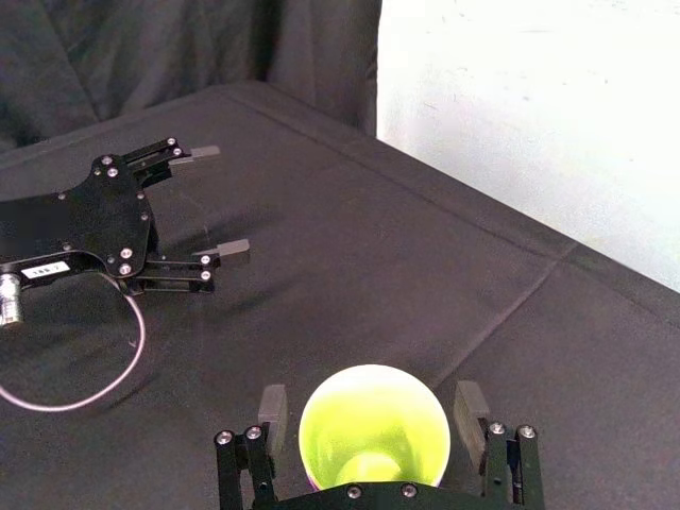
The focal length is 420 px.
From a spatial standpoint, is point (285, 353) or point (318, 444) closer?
point (318, 444)

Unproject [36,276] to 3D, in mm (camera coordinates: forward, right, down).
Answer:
(232, -172, 8)

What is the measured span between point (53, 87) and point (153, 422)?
52.2 centimetres

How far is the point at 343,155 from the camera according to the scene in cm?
52.0

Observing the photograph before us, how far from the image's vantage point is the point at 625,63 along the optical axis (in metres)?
0.52

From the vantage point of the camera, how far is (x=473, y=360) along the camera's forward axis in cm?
30.7

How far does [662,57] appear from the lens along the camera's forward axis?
19.32 inches

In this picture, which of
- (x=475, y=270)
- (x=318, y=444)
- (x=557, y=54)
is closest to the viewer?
(x=318, y=444)

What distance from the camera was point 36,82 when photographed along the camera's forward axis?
55.1 cm

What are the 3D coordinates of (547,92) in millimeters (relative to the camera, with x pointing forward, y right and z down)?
(616, 302, -251)

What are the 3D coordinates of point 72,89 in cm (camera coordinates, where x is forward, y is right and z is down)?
(58.0, -38.0, -24.1)

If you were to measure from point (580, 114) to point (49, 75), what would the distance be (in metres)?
0.73

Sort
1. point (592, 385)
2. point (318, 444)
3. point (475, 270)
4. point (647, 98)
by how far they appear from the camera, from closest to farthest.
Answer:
point (318, 444), point (592, 385), point (475, 270), point (647, 98)

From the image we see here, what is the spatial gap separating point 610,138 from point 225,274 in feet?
1.80

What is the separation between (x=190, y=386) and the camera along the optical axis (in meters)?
0.30

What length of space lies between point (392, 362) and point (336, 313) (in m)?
0.06

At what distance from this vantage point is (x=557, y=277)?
362mm

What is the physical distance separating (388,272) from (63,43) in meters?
0.53

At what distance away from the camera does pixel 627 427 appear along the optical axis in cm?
26.8

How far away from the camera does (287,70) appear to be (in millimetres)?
757

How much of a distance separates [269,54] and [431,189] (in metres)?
0.45

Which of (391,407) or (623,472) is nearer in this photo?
(391,407)
